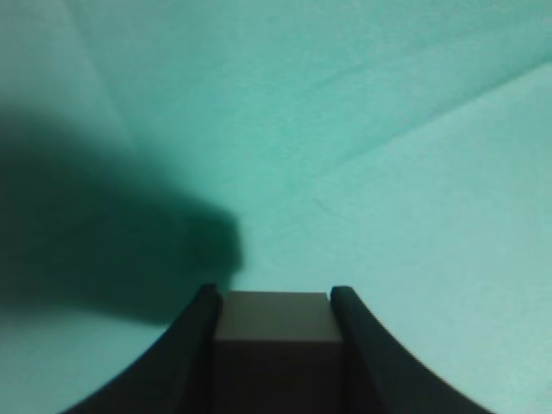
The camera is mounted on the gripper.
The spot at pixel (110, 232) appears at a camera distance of 0.14 m.
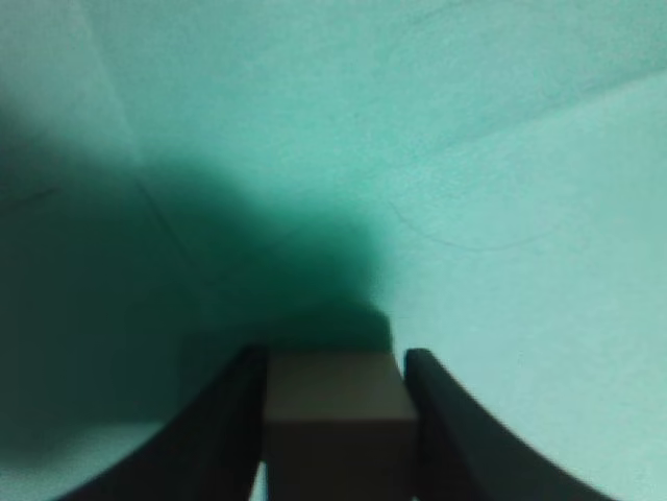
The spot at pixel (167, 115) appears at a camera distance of 0.11 m.
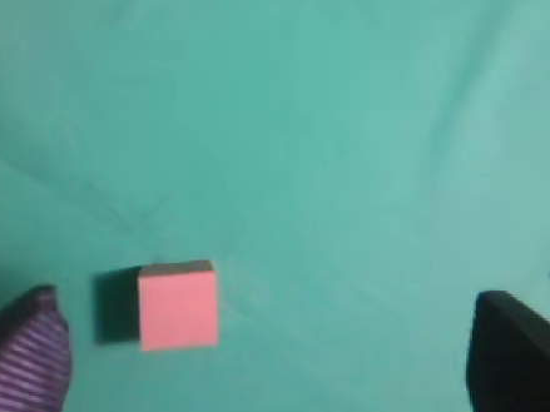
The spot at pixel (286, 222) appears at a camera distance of 0.29 m.
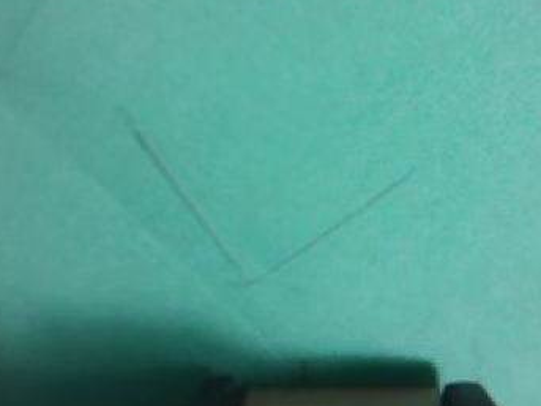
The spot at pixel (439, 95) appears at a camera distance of 0.12 m.
